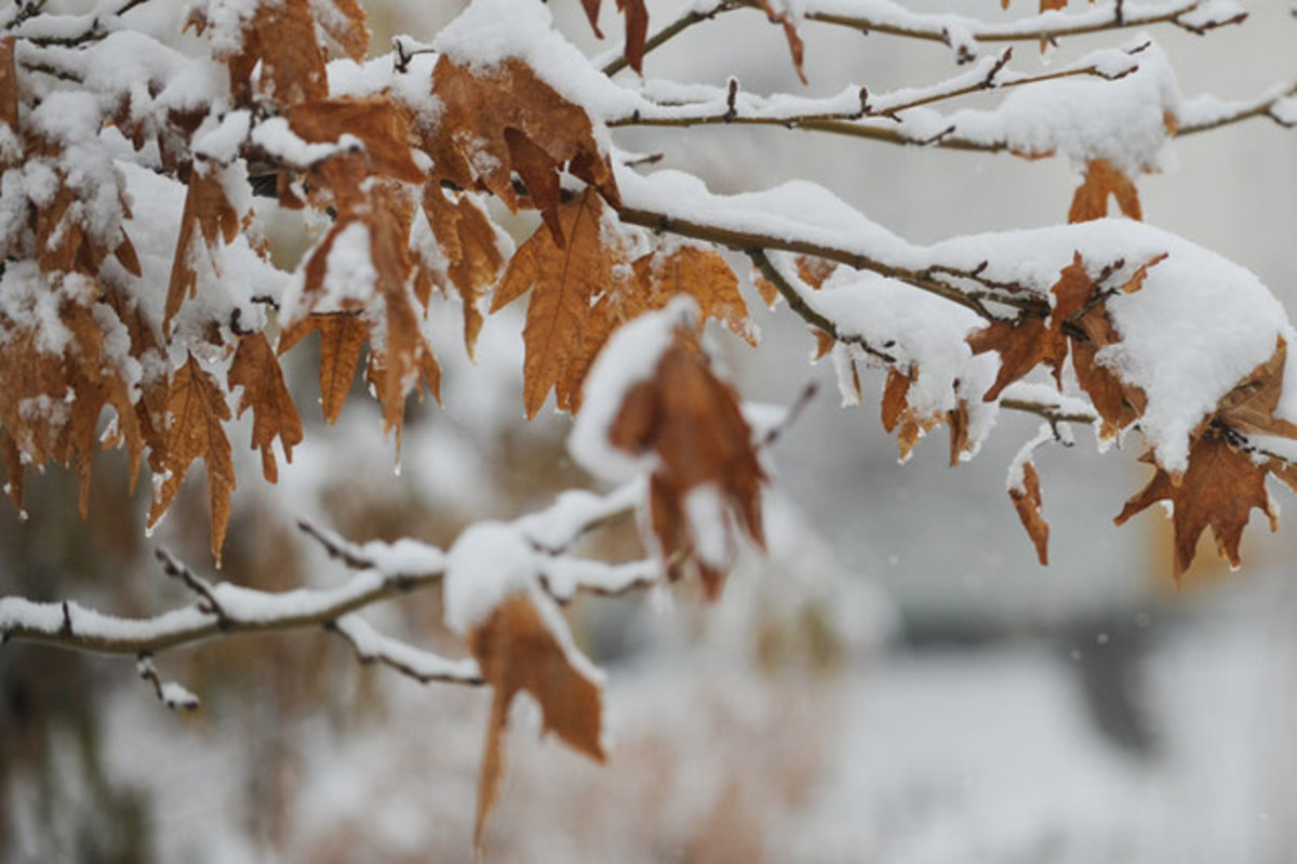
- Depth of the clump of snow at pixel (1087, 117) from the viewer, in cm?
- 91.9 centimetres
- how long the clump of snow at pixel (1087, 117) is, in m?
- 0.120 metres
